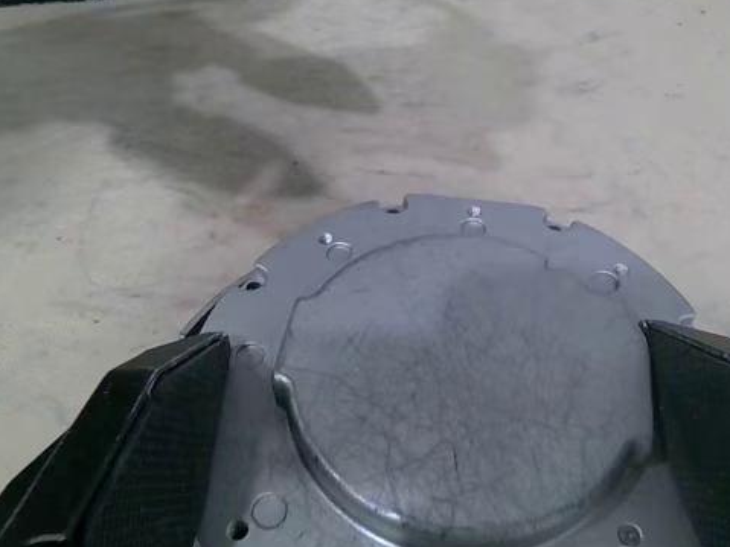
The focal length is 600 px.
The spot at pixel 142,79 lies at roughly 210 mm from the camera.
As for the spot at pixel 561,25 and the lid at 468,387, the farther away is the spot at pixel 561,25.
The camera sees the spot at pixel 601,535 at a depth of 81 mm.
